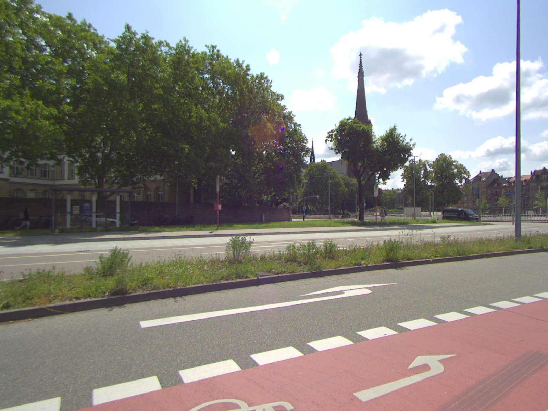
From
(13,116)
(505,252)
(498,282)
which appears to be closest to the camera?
(498,282)

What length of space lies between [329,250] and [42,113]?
1909 cm

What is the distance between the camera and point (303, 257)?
794 centimetres

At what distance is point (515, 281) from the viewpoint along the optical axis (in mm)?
6742

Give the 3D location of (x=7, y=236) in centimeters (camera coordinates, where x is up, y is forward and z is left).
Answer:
(-142, 1639, 1277)

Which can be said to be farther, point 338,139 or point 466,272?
point 338,139

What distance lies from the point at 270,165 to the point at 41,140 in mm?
31443

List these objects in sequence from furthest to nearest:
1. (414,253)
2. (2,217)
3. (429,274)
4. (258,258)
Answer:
(2,217) → (414,253) → (258,258) → (429,274)

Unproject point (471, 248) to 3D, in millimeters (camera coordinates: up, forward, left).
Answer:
(-1322, 10724, -6356)

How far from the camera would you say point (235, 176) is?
3983 cm

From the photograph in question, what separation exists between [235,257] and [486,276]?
5504 mm

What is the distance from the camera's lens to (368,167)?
1406 inches

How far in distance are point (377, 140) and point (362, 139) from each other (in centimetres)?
161

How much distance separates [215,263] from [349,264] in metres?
3.07

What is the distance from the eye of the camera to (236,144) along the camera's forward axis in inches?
1394

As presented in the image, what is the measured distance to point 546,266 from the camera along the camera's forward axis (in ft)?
28.1

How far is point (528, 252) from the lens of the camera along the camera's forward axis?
1107 cm

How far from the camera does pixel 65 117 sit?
29829 mm

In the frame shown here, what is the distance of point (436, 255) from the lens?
31.1 feet

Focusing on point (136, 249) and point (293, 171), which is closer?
point (136, 249)

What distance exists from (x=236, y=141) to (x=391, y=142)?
16217mm

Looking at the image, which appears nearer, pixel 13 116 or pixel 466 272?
pixel 466 272

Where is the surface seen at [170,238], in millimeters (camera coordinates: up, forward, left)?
(-1669, 17623, 5365)
